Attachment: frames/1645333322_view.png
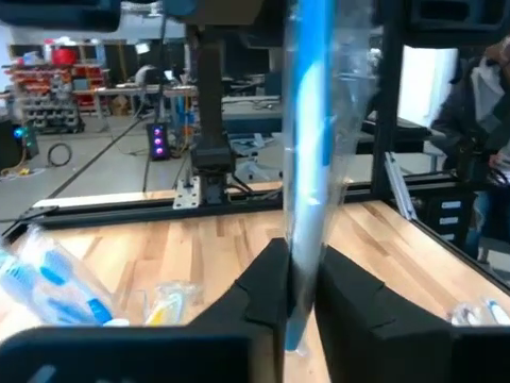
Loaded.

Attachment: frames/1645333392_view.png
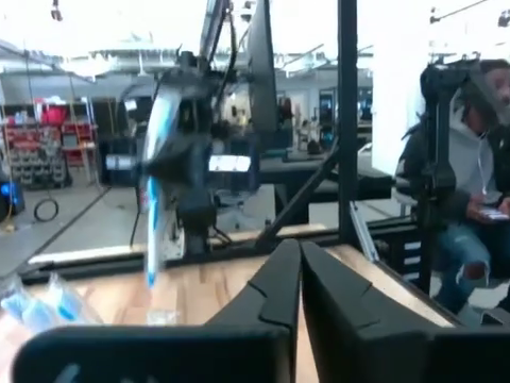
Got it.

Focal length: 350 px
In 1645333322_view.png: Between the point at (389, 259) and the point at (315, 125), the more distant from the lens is the point at (389, 259).
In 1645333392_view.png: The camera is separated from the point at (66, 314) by 0.295 metres.
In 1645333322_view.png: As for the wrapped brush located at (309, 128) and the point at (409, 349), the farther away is the wrapped brush located at (309, 128).
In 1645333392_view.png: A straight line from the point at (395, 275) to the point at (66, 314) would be 0.557 metres long.
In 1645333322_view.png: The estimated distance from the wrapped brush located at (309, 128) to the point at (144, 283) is 0.484 metres.
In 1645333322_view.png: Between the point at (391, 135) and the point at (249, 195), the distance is 0.324 metres.
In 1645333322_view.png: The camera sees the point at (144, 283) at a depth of 0.506 metres.
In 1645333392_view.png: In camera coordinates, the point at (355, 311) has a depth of 0.063 metres.
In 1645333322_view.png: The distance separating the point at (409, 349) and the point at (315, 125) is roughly 0.050 metres.
